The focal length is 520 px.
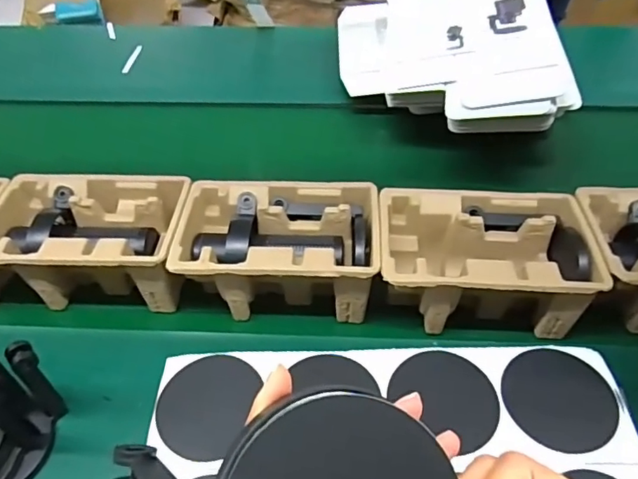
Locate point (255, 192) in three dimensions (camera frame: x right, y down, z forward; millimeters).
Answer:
(-77, -56, 622)

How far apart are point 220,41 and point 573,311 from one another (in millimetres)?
958

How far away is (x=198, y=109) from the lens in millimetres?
1135

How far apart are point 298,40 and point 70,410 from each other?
0.897 m

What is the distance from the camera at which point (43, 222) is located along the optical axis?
587mm

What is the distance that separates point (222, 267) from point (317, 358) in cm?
14.0

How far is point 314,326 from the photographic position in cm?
62.8

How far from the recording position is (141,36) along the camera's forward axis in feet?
3.787

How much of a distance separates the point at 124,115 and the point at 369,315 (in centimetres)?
79.2

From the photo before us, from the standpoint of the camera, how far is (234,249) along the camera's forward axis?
569 millimetres

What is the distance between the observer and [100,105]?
3.702 feet

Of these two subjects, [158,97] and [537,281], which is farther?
[158,97]

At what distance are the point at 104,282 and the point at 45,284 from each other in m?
0.064

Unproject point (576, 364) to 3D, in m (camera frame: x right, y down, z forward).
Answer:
(0.236, 0.115, 0.477)

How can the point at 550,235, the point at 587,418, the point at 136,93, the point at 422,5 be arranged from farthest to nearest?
1. the point at 136,93
2. the point at 422,5
3. the point at 550,235
4. the point at 587,418

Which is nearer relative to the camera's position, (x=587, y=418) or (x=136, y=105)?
(x=587, y=418)

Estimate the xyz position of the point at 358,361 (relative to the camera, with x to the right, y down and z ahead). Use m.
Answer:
(0.036, 0.113, 0.482)

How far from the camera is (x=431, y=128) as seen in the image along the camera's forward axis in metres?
0.877

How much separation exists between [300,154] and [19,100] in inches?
24.65

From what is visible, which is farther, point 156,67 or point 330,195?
point 156,67

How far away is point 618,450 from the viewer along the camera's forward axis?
1.387 ft

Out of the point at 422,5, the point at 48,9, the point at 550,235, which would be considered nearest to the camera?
the point at 550,235

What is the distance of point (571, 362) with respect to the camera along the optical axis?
0.478 m
